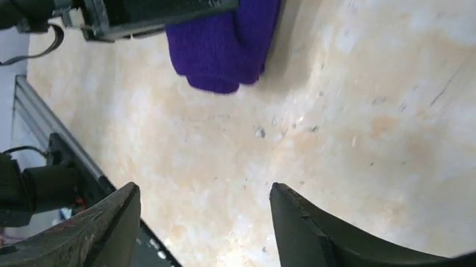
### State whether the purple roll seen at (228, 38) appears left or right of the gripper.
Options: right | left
right

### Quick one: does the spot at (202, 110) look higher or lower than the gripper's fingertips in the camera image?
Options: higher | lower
higher

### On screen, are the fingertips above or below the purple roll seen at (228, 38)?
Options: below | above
below

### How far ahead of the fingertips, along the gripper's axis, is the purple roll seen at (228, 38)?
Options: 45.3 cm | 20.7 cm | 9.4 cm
9.4 cm

